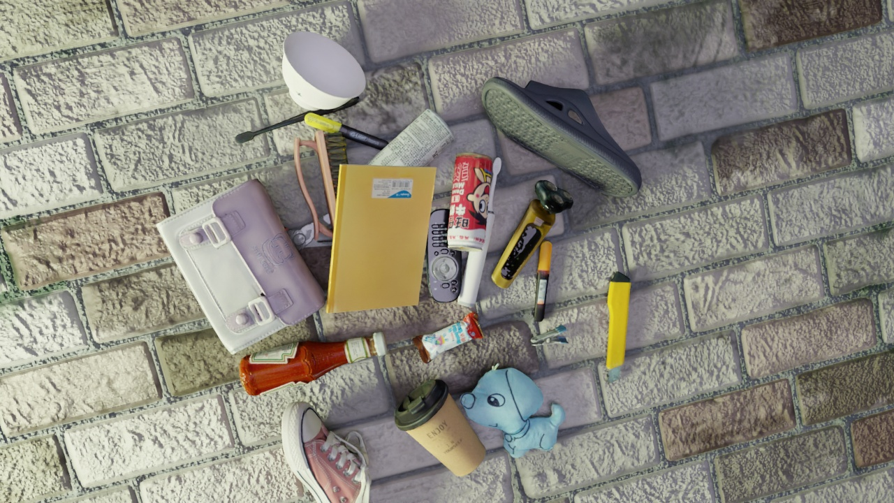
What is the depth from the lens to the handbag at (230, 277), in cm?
85.9
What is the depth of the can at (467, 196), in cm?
90.2
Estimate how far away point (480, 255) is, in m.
0.922
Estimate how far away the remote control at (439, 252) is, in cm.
93.3
